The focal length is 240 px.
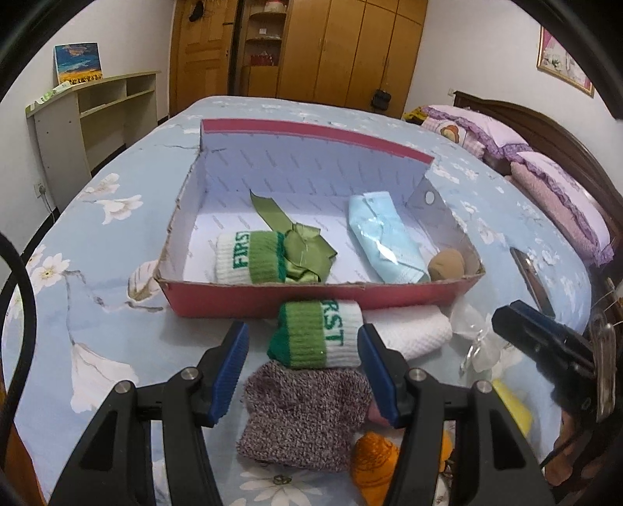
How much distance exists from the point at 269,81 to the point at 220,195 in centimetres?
277.9

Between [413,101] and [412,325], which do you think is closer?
[412,325]

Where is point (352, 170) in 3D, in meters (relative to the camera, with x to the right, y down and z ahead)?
(0.062, -0.114, 0.264)

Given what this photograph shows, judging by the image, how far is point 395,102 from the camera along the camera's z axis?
232.0 centimetres

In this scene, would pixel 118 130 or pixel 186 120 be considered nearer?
pixel 186 120

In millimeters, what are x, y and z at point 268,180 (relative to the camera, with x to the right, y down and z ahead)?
(-38, -100, 263)

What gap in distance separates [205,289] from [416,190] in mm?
288

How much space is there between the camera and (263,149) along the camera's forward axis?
0.230 m

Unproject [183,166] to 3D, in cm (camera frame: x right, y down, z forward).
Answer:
(-18.1, -15.3, 31.3)

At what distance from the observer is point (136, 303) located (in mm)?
154

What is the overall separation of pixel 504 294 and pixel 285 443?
1.018 ft

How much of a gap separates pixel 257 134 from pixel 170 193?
0.433ft

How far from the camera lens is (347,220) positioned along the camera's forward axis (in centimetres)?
26.3

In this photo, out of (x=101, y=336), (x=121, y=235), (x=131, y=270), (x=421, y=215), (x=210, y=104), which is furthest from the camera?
(x=210, y=104)

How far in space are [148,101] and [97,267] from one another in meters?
2.047

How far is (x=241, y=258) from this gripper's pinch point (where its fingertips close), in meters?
0.068

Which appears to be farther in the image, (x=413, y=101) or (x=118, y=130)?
(x=413, y=101)

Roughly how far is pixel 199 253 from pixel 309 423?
163mm

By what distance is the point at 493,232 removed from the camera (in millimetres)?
329

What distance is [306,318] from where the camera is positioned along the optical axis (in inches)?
5.51

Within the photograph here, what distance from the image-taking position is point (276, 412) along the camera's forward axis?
109 millimetres

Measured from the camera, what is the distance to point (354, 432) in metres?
0.113

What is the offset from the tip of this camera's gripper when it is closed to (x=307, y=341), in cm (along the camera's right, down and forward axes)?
(0.4, 0.9, 0.2)

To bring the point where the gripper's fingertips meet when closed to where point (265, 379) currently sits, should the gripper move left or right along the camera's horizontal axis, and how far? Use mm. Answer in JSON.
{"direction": "left", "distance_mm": 19}

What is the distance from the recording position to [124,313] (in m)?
0.145

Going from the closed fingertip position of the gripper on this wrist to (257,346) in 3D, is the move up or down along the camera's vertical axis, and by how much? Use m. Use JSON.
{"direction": "down", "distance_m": 0.021}

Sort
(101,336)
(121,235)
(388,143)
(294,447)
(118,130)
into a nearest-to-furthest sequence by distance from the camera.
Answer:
(294,447), (101,336), (121,235), (388,143), (118,130)
